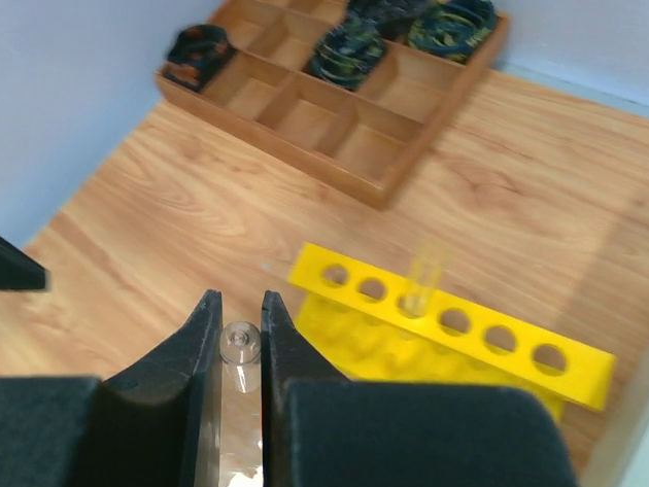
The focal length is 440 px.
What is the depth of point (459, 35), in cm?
48.6
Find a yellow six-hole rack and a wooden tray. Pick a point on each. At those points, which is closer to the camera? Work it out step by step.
Yellow six-hole rack: at (384, 344), depth ≈ 40.1 cm
Wooden tray: at (353, 138), depth ≈ 51.5 cm
Compare the depths: 40.1 < 51.5
Closer: yellow six-hole rack
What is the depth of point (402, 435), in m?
0.031
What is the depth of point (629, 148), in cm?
43.6
